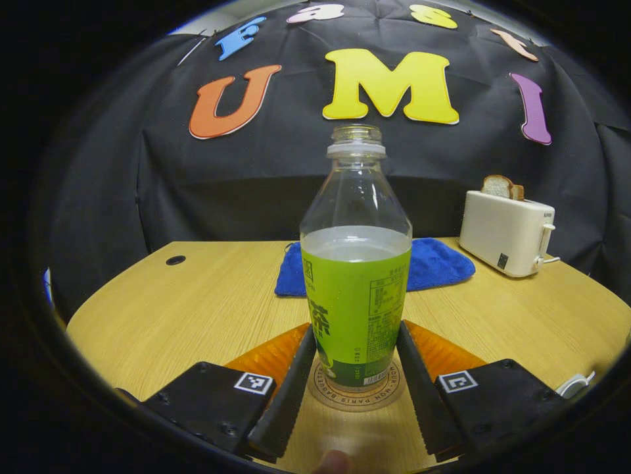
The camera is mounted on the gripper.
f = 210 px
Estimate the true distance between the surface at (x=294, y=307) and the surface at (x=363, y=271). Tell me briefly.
About 21 centimetres apart.
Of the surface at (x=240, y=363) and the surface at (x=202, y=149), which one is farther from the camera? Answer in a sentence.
It's the surface at (x=202, y=149).
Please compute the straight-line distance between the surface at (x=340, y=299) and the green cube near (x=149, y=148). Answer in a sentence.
No green cube in view, so I can't say.
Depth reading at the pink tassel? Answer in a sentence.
I can't see the pink tassel here.
